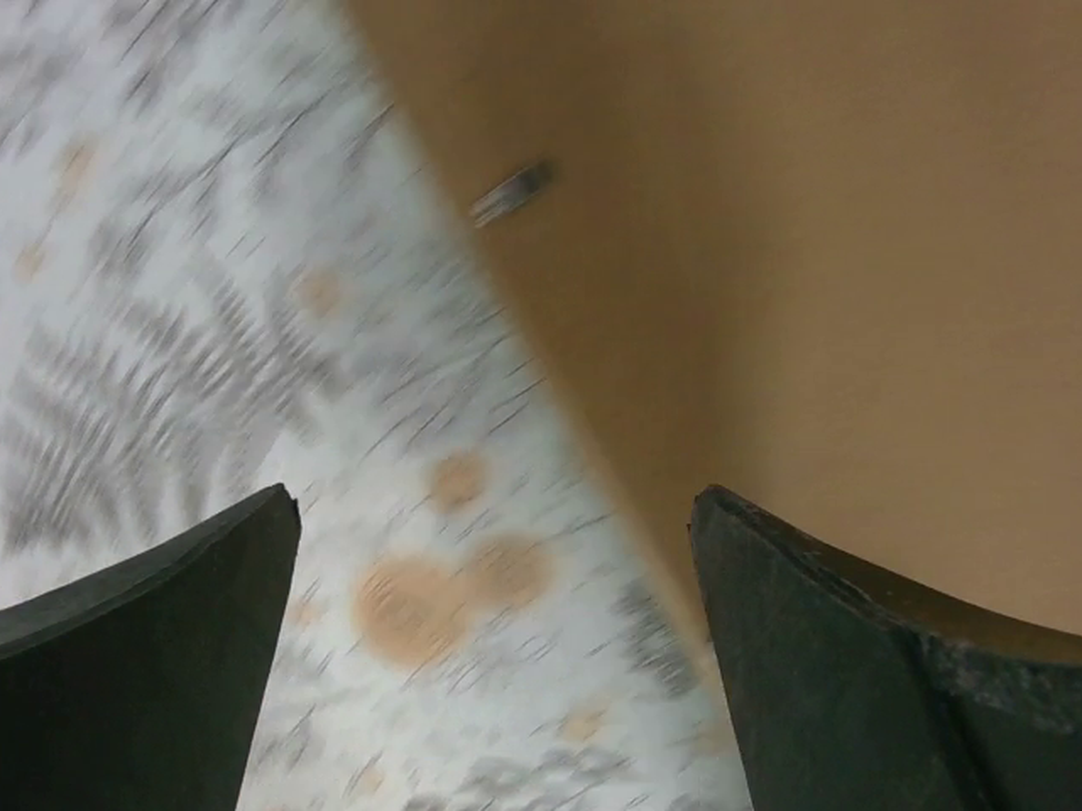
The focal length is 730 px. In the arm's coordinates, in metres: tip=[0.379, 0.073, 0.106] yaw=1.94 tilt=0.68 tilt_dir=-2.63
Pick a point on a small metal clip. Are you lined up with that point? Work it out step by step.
Small metal clip: at (511, 195)
Spot straight below the gripper: (531, 406)
Error right in the image ≈ -0.005 m
Error up in the image ≈ 0.068 m
Image right, in the arm's axes = (cos(yaw), sin(yaw)) = (cos(1.94), sin(1.94)) = (-0.361, 0.933)
Image up, in the arm's axes = (-sin(yaw), cos(yaw)) = (-0.933, -0.361)
Move = error right × image right + error up × image up = -0.005 × (-0.361, 0.933) + 0.068 × (-0.933, -0.361) = (-0.062, -0.029) m
Goal = tip + move = (0.379, 0.073) + (-0.062, -0.029) = (0.317, 0.044) m
Length of the move = √((-0.062)² + (-0.029)²) = 0.068 m
Lined up (within 0.02 m)? 0.068 ≥ 0.02, so no
